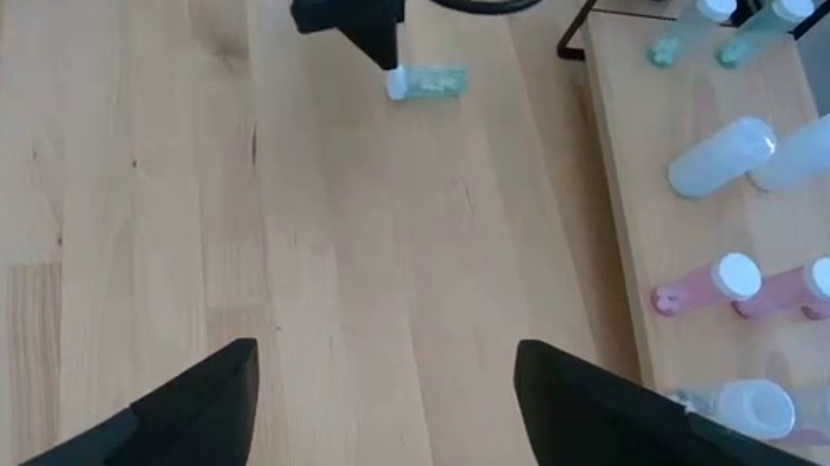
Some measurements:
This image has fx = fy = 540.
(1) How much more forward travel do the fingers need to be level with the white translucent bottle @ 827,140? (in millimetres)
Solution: Roughly 281 millimetres.
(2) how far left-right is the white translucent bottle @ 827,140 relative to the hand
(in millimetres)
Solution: Right: 322 millimetres.
